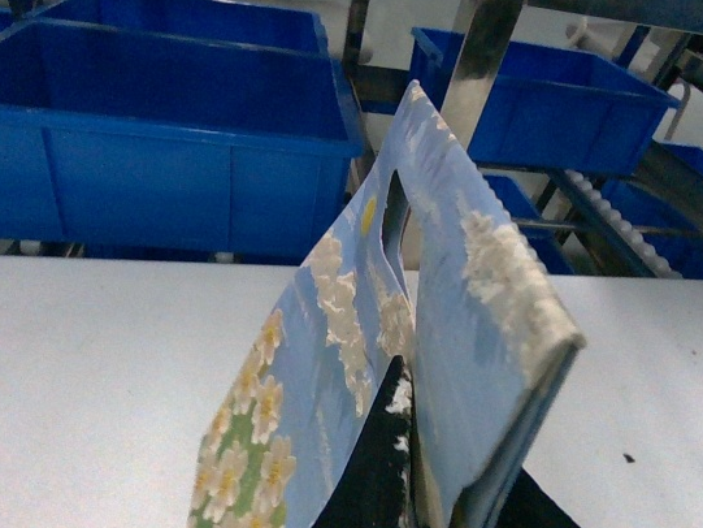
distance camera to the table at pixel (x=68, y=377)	46.4 centimeters
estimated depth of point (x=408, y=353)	9.5 centimeters
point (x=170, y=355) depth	49.3 centimeters
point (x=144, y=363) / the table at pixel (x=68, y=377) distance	6.3 centimeters
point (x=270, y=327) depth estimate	20.9 centimeters
